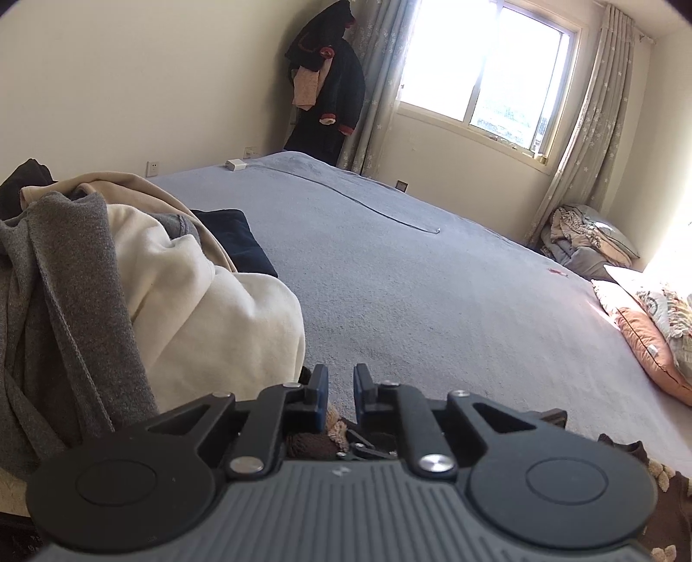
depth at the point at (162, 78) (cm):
110
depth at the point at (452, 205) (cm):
231
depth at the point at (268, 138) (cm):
222
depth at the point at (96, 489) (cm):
4
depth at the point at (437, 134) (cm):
213
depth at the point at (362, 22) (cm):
181
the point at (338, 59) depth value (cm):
178
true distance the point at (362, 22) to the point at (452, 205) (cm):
164
